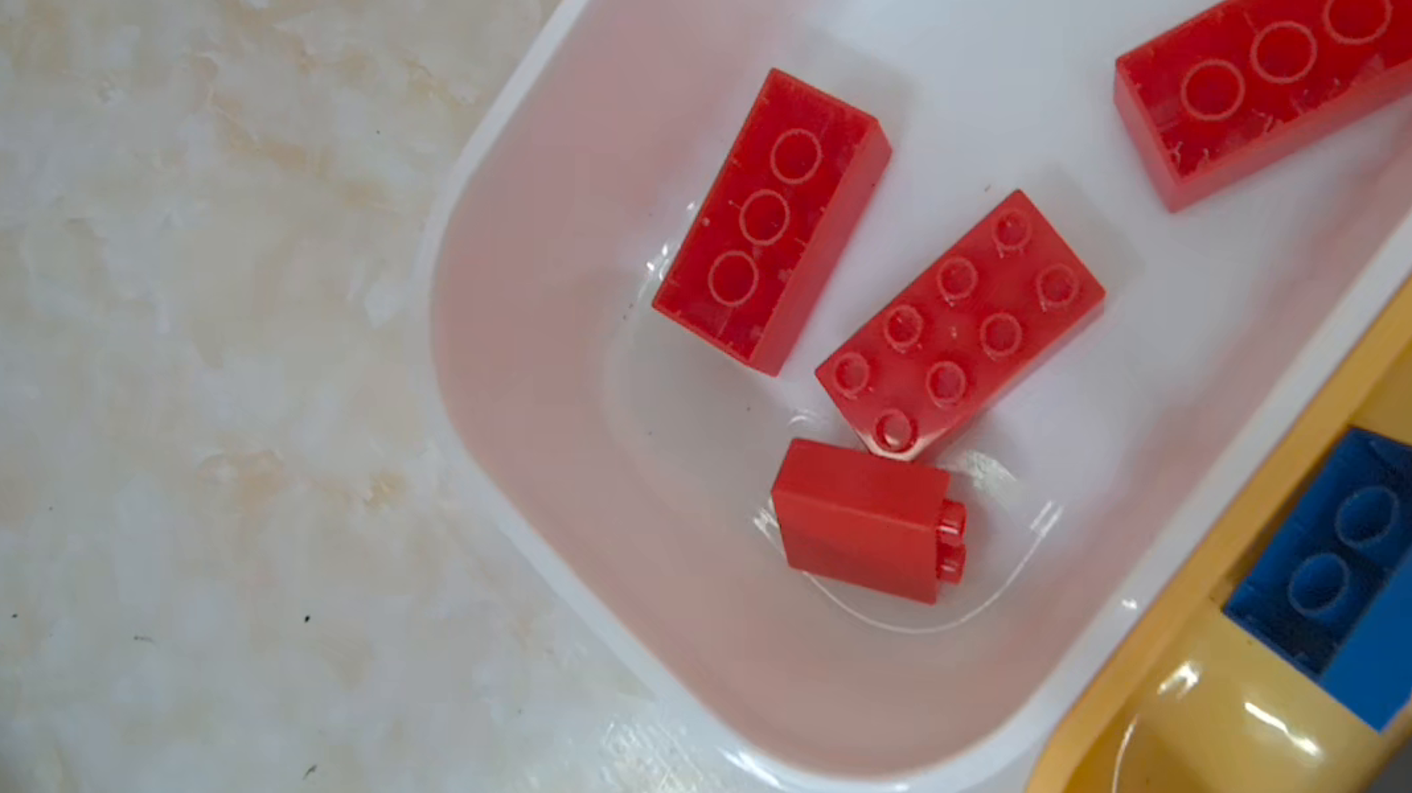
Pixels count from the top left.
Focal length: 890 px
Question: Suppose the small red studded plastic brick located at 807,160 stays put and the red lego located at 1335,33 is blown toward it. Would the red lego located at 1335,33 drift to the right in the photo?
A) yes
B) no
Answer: B

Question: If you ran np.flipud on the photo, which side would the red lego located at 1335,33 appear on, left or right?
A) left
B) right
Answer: B

